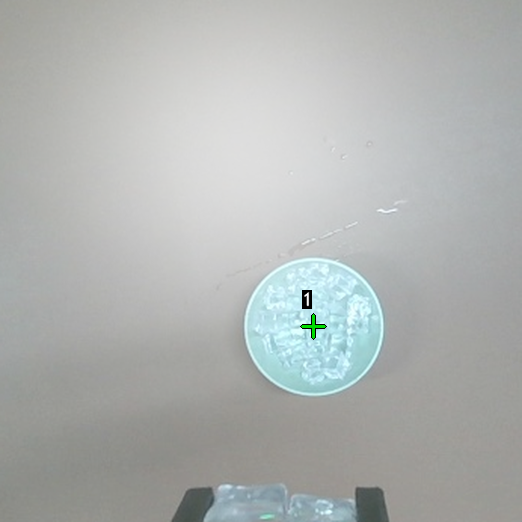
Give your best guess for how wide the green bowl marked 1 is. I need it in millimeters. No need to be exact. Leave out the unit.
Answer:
136
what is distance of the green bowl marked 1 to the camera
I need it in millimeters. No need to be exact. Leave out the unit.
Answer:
589
